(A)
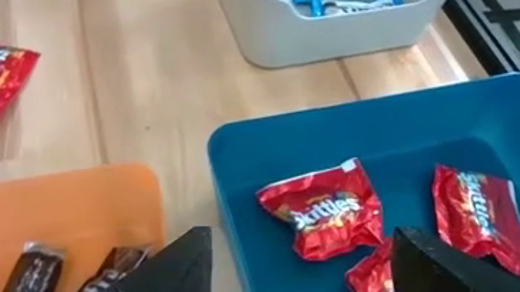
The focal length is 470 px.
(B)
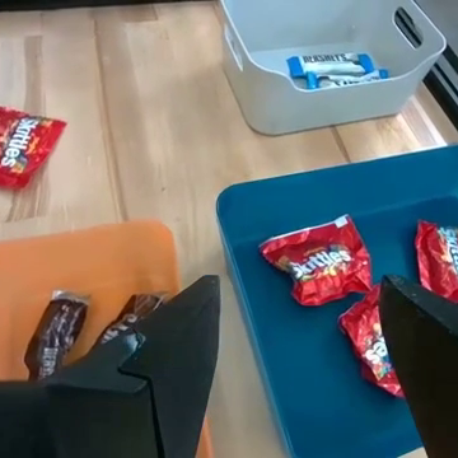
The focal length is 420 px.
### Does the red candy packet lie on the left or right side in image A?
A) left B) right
B)

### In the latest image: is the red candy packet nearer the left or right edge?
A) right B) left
B)

